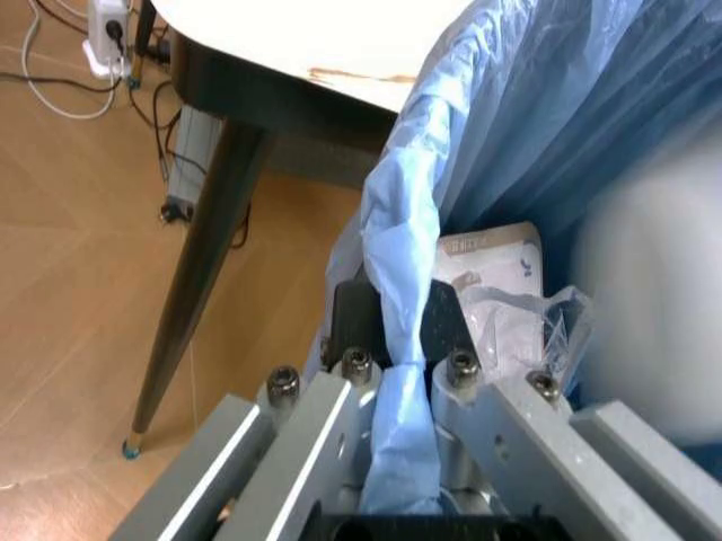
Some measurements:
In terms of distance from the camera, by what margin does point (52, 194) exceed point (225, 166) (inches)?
18.9 inches.
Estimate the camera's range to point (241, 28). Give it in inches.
7.4 inches.
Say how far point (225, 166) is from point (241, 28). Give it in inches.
6.2 inches.
